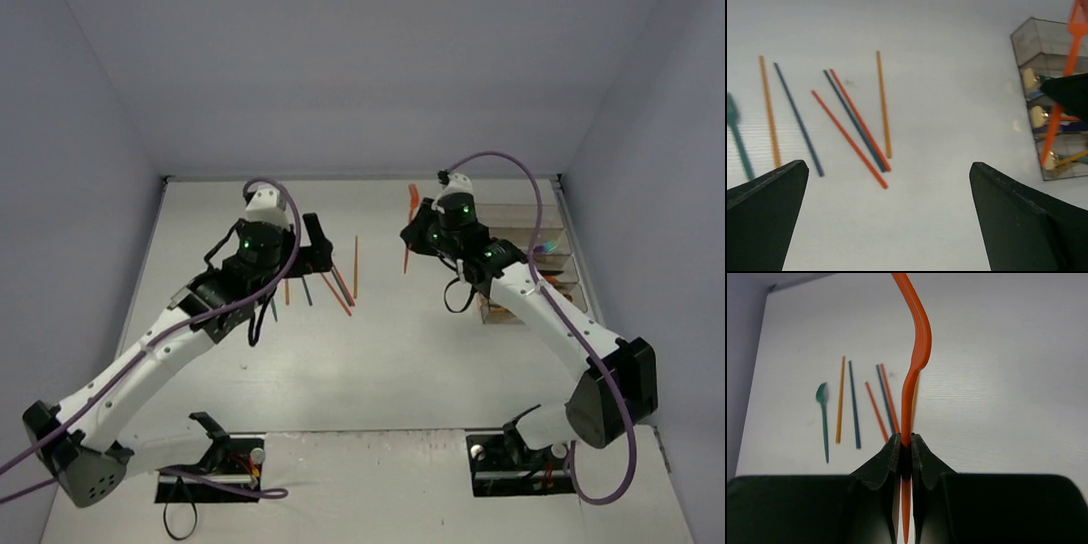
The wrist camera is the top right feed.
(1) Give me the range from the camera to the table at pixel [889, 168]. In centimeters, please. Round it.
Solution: 43 cm.
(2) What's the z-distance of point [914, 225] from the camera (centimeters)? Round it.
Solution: 42 cm.
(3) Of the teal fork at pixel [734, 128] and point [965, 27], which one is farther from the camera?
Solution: Point [965, 27].
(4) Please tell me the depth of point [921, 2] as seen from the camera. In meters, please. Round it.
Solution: 0.54 m.
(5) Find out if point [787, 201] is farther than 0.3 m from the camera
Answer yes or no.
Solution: No.
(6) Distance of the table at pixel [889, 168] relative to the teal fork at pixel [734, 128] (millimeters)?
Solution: 225 mm.
